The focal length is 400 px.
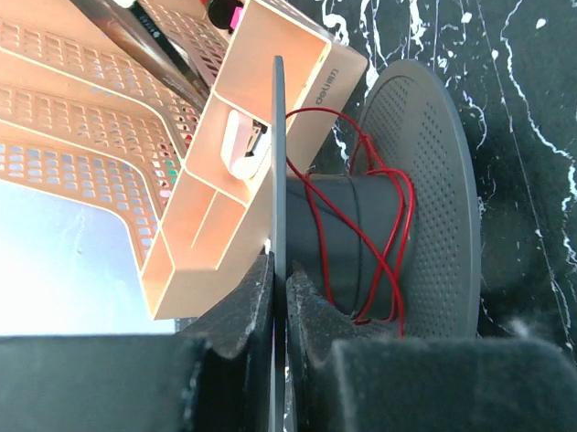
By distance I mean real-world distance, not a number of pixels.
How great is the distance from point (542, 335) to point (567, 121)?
0.115m

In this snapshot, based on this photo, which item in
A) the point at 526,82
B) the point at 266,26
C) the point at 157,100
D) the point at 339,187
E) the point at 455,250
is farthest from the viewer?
the point at 157,100

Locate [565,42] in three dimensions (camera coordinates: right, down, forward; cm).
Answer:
(15.0, -9.4, 21.2)

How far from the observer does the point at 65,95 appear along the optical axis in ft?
1.722

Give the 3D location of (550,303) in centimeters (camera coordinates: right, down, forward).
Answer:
(13.9, 4.7, 20.8)

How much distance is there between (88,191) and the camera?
532 mm

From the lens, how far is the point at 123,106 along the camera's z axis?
1.861 feet

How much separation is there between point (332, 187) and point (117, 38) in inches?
12.34

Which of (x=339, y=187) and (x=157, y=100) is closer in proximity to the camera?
(x=339, y=187)

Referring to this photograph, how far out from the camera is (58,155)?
1.819 feet

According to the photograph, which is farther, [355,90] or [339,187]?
[355,90]

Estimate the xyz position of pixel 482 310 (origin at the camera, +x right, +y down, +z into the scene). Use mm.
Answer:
(116, 57, 236)

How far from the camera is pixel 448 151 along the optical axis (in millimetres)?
153

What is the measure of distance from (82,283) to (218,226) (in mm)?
281

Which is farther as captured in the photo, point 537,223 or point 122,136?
point 122,136

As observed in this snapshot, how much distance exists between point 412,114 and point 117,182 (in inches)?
19.47

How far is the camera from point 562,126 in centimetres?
21.0

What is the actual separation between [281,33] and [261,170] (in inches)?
4.83

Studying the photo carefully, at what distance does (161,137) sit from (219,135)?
0.235 meters

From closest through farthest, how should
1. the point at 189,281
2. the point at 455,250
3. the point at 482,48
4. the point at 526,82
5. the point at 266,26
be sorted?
the point at 455,250
the point at 526,82
the point at 482,48
the point at 266,26
the point at 189,281

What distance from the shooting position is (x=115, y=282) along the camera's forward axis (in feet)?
1.914

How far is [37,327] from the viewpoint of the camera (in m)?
0.512

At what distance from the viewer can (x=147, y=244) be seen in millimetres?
496
